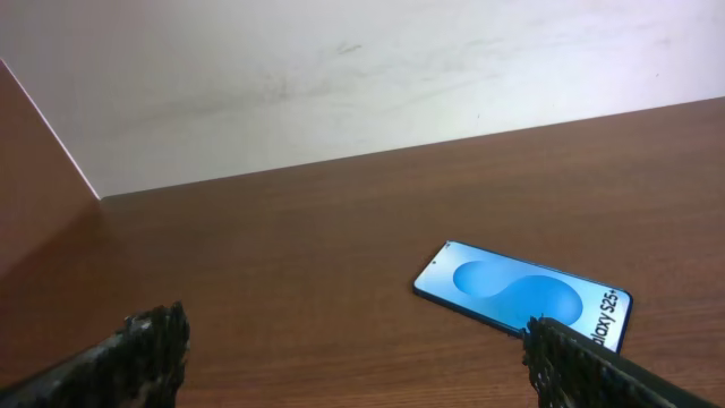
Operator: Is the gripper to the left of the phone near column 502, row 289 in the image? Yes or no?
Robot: yes
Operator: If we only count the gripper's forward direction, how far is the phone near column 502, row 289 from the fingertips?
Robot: About 0.177 m along the axis.
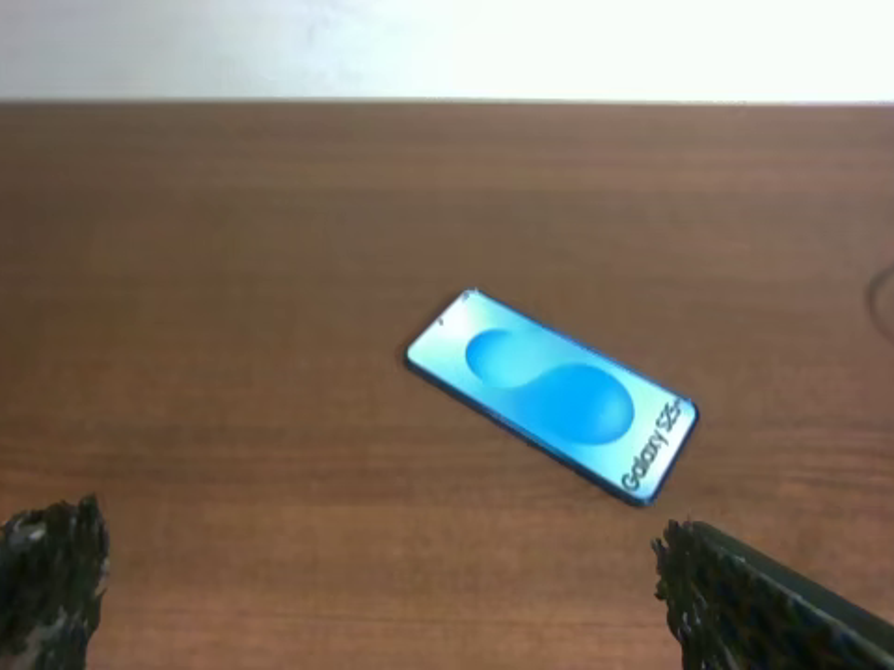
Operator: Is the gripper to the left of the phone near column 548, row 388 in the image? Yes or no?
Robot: yes
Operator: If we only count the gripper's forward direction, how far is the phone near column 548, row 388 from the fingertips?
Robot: About 0.230 m along the axis.
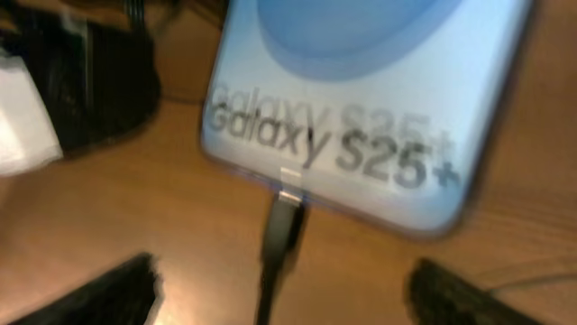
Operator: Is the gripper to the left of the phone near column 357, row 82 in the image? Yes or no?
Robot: yes
